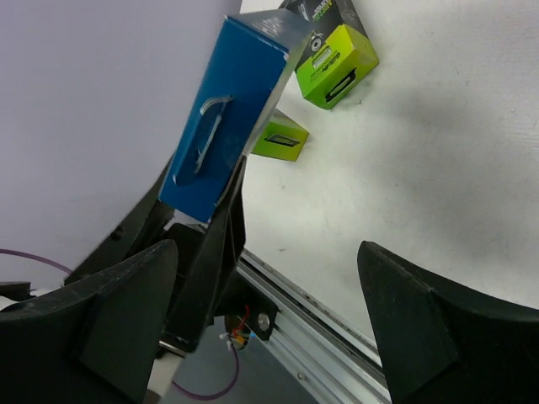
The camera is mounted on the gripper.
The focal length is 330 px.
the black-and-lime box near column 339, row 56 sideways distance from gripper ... 9 cm right
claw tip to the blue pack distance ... 9 cm
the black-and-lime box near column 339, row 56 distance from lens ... 42 cm
